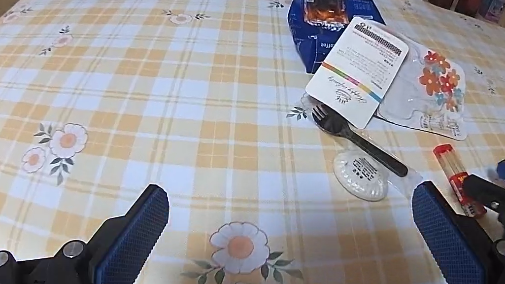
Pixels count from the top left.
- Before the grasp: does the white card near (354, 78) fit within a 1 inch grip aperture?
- no
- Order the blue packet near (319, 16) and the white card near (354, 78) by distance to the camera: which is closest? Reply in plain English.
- The white card is the nearer one.
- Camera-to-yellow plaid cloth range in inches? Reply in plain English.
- Depth: 10.7 inches.
